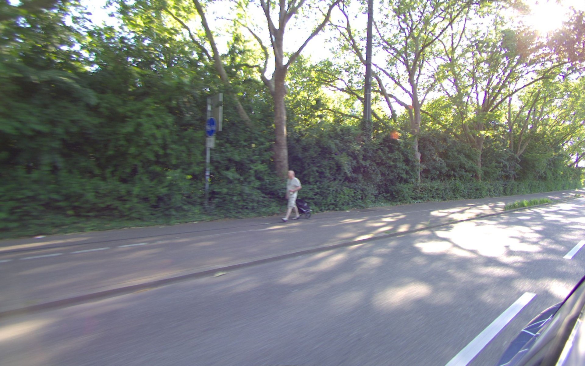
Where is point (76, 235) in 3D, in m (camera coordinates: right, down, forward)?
(-4.79, 1.21, 6.83)

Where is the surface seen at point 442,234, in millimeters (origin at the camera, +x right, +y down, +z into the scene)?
(4415, 1524, 8673)

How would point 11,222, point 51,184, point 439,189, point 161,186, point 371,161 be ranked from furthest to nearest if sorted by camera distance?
point 439,189, point 371,161, point 161,186, point 51,184, point 11,222

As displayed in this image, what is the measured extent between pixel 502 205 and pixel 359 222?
12.8 metres

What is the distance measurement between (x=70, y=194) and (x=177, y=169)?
8.37 ft

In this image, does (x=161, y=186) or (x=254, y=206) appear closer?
(x=161, y=186)

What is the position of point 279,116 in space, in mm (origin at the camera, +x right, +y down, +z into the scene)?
(-355, -2372, 11885)

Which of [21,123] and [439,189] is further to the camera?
[439,189]

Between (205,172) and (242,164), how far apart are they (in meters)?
1.49

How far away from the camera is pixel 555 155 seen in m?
37.0

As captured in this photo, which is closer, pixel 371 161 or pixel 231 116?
pixel 231 116

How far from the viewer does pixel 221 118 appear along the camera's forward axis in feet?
35.6

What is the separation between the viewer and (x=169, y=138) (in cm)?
867

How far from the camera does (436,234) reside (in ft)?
28.8

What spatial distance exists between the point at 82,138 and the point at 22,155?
1.69m

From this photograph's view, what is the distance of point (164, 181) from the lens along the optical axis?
861 cm

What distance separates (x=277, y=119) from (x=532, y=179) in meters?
39.9

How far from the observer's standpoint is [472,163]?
24.2m

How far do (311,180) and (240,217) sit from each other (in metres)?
4.21

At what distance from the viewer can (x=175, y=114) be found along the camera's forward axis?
9.53 m

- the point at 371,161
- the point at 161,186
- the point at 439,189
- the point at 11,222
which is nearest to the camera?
the point at 11,222

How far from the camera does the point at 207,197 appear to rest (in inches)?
400

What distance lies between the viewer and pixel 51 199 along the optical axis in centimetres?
712
